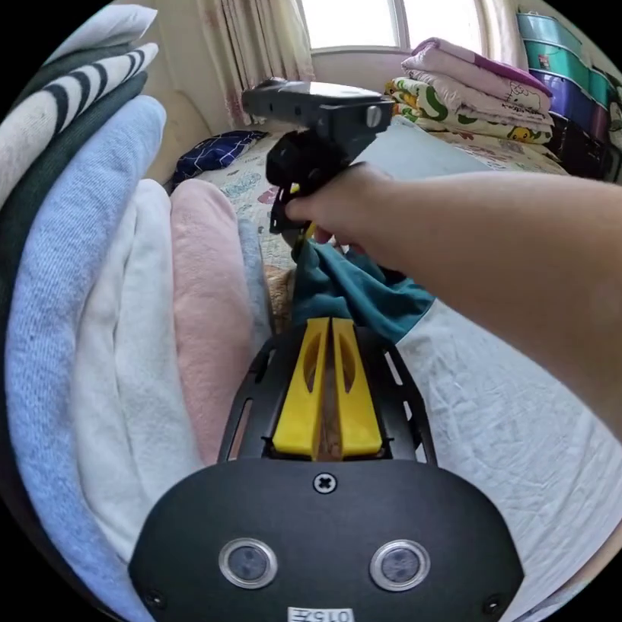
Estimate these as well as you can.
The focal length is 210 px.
If I'm looking through this camera, how far away is the spot at pixel 230,166, in meters? Answer in a sentence.
Looking through the camera, the spot at pixel 230,166 is about 0.876 metres away.
Camera-to-spot at pixel 213,242 range, in meters? Answer in a sentence.
From the lens, the spot at pixel 213,242 is about 0.190 metres away.
Of the two, the spot at pixel 216,201 and the spot at pixel 170,260, which is closest to the camera? Answer in a sentence.
Between the spot at pixel 216,201 and the spot at pixel 170,260, the lens is nearest to the spot at pixel 170,260.
Tell me the distance between the camera and the spot at pixel 362,290. Give it in meters. Answer in a sentence.
From where the picture was taken, the spot at pixel 362,290 is about 0.244 metres away.
depth of the spot at pixel 425,392
Give it in meters. Answer in a sentence.
From the lens, the spot at pixel 425,392 is about 0.180 metres away.
Give the 3D distance separating the spot at pixel 170,320 and the spot at pixel 425,392. Give it in meters. Answer in a sentence.
Measured in 3D, the distance from the spot at pixel 170,320 to the spot at pixel 425,392 is 0.222 metres.
What is the distance between the spot at pixel 170,260 and the spot at pixel 230,166, measured point to point, in meters? Answer in a sentence.
Measured in 3D, the distance from the spot at pixel 170,260 to the spot at pixel 230,166 is 1.024 metres.
